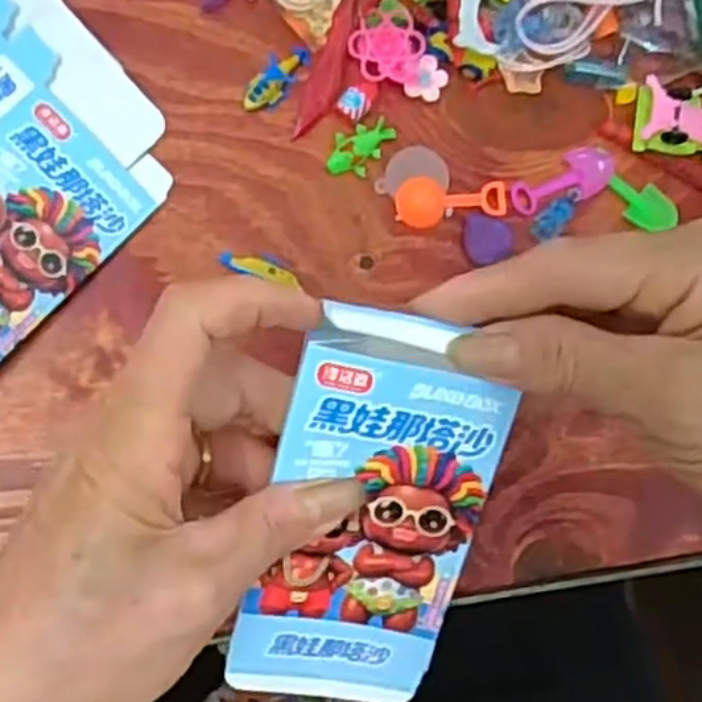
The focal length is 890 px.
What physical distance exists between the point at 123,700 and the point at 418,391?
0.11 metres

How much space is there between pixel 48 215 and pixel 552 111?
22.3 cm

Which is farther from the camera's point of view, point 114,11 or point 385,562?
point 114,11

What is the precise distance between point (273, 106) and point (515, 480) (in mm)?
192

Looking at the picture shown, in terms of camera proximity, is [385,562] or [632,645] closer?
[385,562]

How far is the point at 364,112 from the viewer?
1.250 ft

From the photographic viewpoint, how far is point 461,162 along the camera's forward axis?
39.2 centimetres

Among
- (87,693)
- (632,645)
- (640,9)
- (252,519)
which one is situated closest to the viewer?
(87,693)

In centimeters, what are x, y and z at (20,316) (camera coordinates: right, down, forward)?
(-13.0, -1.4, 34.6)

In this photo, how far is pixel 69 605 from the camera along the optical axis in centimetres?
21.5

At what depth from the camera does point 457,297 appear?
0.825 ft

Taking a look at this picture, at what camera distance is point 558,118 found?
0.40m

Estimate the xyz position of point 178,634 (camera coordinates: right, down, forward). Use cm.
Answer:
(-4.4, 7.2, 22.6)

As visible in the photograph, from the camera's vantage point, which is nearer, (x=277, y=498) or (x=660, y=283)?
(x=660, y=283)

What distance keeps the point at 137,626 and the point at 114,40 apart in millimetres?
257

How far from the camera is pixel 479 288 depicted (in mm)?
247

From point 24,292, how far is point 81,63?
0.10 metres

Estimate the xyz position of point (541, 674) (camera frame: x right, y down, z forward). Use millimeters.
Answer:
(105, 178, 492)

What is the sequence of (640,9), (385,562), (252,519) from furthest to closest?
1. (640,9)
2. (385,562)
3. (252,519)

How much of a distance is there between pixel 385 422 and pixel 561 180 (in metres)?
0.19

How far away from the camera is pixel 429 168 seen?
38.8 centimetres

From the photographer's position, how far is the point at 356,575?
280 mm

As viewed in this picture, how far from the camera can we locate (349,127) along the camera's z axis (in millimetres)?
383
